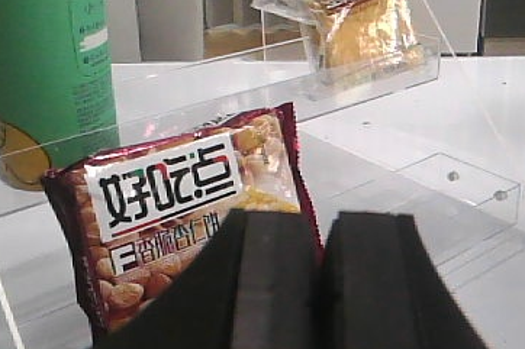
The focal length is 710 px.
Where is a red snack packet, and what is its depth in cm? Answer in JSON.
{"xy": [138, 209], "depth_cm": 34.8}
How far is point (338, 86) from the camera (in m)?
0.485
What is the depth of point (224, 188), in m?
0.378
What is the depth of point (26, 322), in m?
0.433
